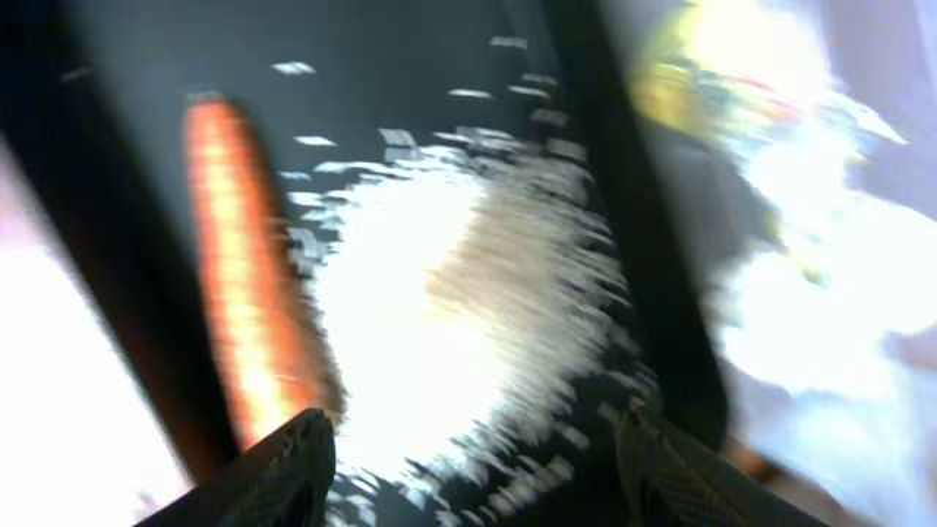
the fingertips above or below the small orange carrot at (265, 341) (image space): below
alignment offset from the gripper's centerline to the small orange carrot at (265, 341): left 69 millimetres / down 21 millimetres
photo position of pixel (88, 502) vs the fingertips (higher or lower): lower
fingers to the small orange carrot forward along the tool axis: 61 millimetres
